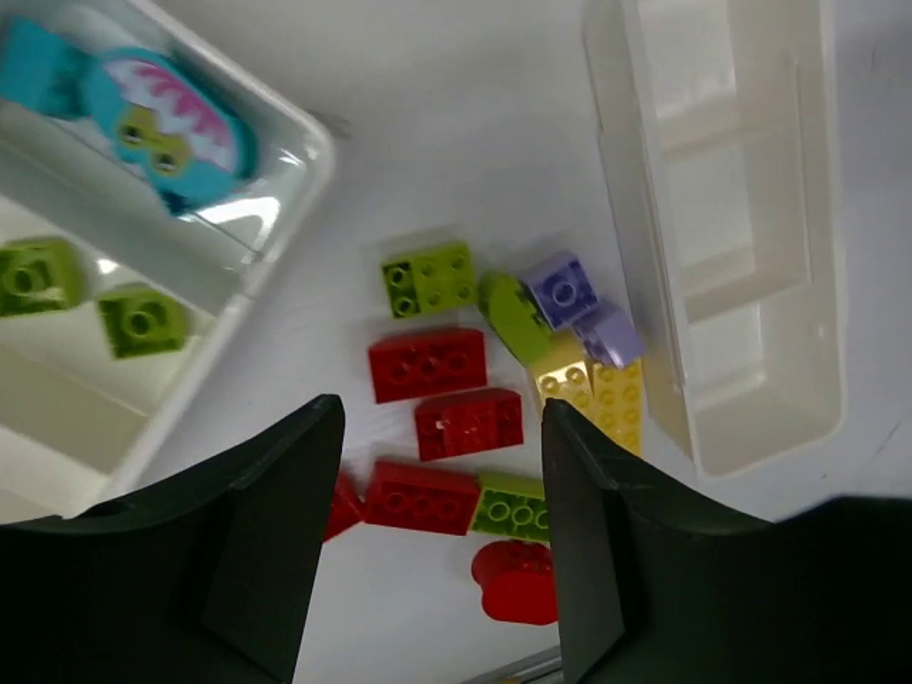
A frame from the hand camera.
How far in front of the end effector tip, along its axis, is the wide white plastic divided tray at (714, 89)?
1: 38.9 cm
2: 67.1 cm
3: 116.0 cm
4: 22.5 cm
4: 22.5 cm

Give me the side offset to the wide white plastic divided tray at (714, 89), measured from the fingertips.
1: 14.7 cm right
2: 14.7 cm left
1: 14.7 cm right

